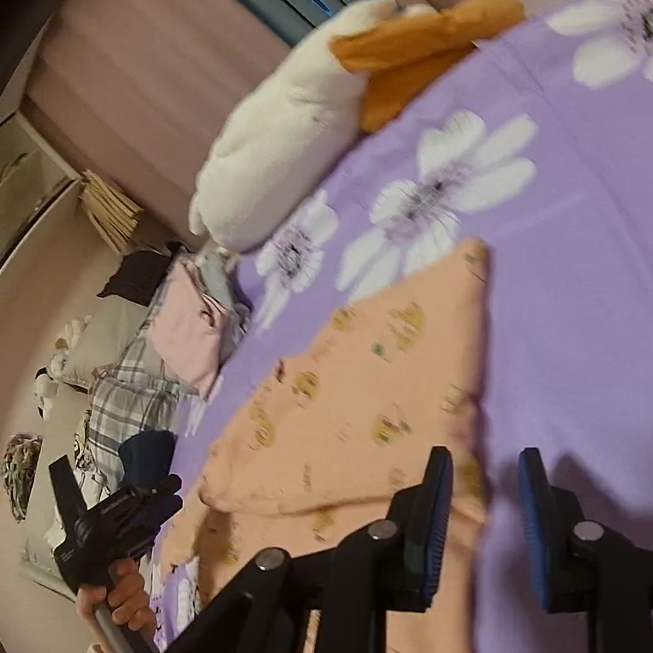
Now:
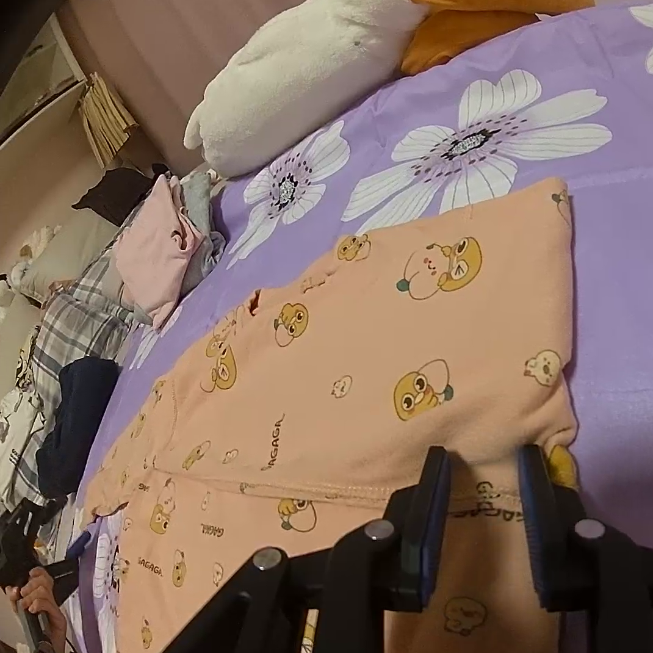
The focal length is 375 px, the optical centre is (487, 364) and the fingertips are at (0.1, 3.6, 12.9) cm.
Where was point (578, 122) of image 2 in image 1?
[511, 159]
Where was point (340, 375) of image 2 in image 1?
[344, 424]
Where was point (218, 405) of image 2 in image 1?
[263, 460]
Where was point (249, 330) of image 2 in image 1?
[279, 396]
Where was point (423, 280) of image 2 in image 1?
[390, 343]
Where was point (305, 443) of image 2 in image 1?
[329, 481]
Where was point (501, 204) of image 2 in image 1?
[437, 267]
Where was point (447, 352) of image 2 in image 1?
[404, 398]
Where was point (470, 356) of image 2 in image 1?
[417, 402]
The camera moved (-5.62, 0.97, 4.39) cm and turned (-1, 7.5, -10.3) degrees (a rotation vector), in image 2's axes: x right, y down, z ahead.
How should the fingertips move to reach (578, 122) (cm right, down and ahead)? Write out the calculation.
In image 1: (511, 159)
Lens distortion: too large to triangulate
Depth ≈ 23.4 cm
Right of the camera ≈ 6.8 cm
Down from the camera ≈ -18.2 cm
Offset = (right, down, depth) − fingertips = (6.8, -18.2, 23.4) − (0.1, 3.6, 12.9) = (6.7, -21.8, 10.5) cm
Between the fingers? no
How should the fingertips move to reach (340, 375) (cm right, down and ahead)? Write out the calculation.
In image 1: (344, 424)
Lens distortion: too large to triangulate
Depth ≈ 16.4 cm
Right of the camera ≈ -6.8 cm
Down from the camera ≈ 0.5 cm
Offset = (right, down, depth) − fingertips = (-6.8, 0.5, 16.4) − (0.1, 3.6, 12.9) = (-6.9, -3.1, 3.5) cm
Between the fingers? no
